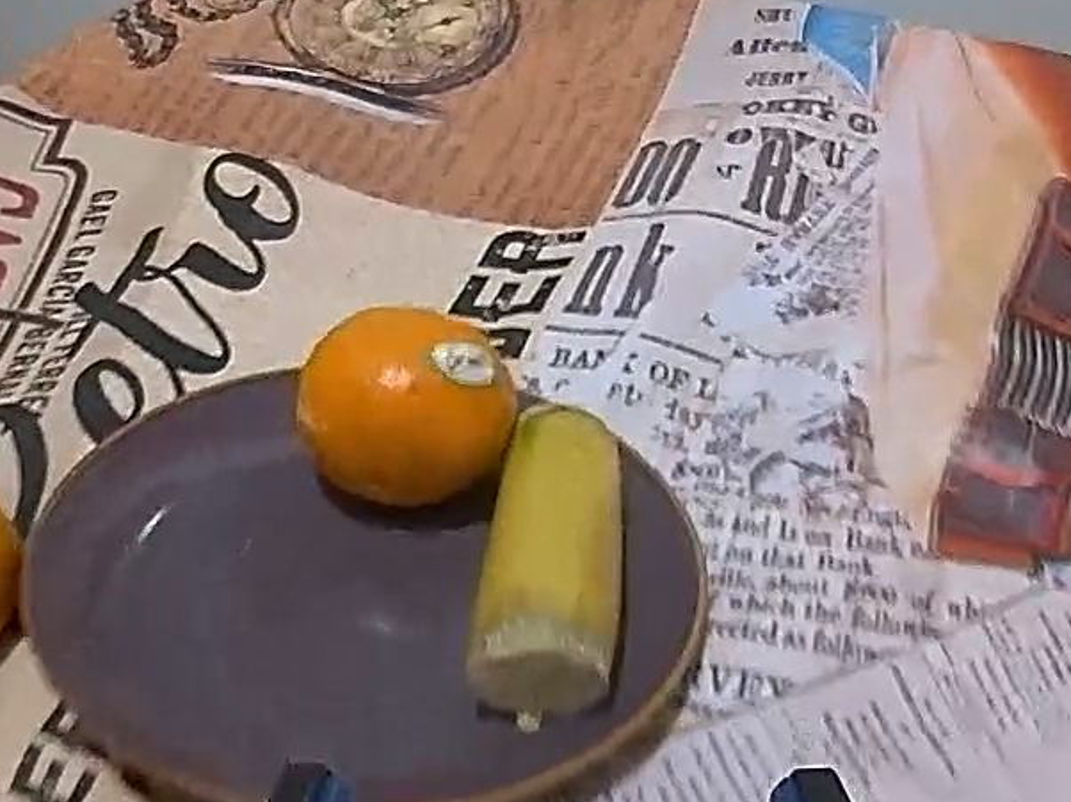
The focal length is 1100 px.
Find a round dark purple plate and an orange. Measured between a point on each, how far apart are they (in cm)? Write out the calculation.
Round dark purple plate: at (223, 617), depth ≈ 30.8 cm
Orange: at (401, 393), depth ≈ 32.4 cm
Gap in the image plane ≈ 8.3 cm
Depth gap = 32.4 − 30.8 = 1.6 cm
Straight-line distance = √(gap in the image plane² + depth gap²) = √(8.3² + 1.6²) = 8.5 cm
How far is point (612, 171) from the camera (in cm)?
48.8
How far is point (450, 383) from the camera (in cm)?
32.6
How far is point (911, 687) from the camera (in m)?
0.296
